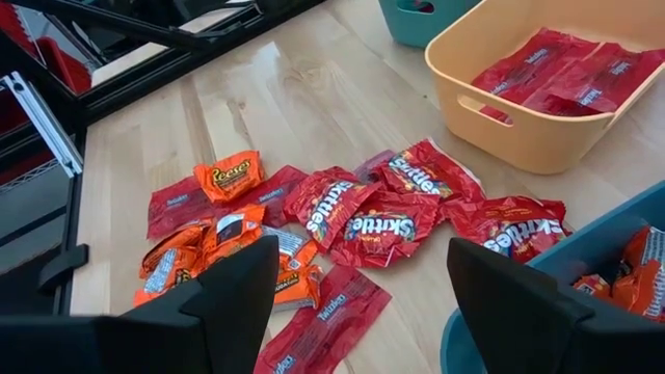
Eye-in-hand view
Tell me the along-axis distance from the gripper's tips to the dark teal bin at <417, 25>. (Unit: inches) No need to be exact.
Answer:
Approximately 13in.
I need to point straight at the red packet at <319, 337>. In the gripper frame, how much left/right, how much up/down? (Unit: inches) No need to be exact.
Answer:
Left: 1in, then down: 5in.
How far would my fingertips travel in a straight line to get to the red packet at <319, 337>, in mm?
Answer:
Approximately 162mm.
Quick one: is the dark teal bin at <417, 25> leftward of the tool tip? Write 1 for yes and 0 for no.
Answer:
0
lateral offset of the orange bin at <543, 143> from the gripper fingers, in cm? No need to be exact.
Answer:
Right: 14cm.
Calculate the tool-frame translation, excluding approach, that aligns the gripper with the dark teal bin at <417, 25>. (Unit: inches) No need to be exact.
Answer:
Right: 3in, then up: 4in.
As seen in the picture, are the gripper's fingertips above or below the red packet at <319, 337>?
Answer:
Above.
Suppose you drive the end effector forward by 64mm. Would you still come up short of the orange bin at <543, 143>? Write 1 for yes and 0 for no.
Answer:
1
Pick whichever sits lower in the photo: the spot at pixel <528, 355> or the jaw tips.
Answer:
The spot at pixel <528, 355>.
